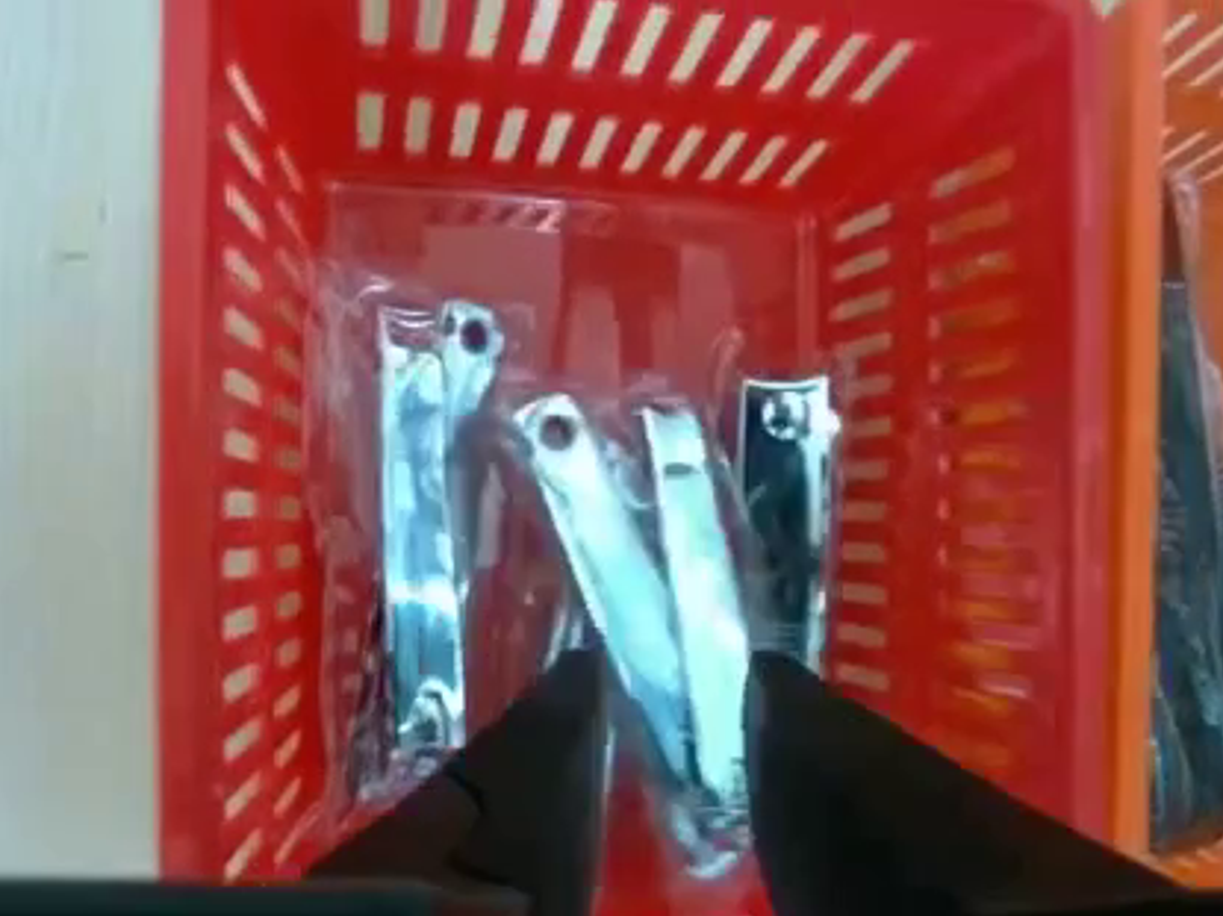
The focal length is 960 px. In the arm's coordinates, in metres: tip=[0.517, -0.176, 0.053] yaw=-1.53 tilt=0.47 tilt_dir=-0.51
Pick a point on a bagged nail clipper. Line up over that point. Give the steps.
Bagged nail clipper: pixel (679, 655)
Going straight down, the gripper lands at: (566, 646)
Error right in the picture ≈ 0.015 m
Error up in the picture ≈ -0.001 m
Picture right, in the arm's axes = (cos(yaw), sin(yaw)) = (cos(-1.53), sin(-1.53)) = (0.041, -0.999)
Picture up, in the arm's axes = (-sin(yaw), cos(yaw)) = (0.999, 0.041)
Move = error right × picture right + error up × picture up = 0.015 × (0.041, -0.999) + (-0.001) × (0.999, 0.041) = (0.000, -0.015) m
Goal = tip + move = (0.517, -0.176) + (0.000, -0.015) = (0.517, -0.191) m
Length of the move = √(0.000² + (-0.015)²) = 0.015 m
Lined up before moving (within 0.02 m)? 0.015 < 0.02, so yes
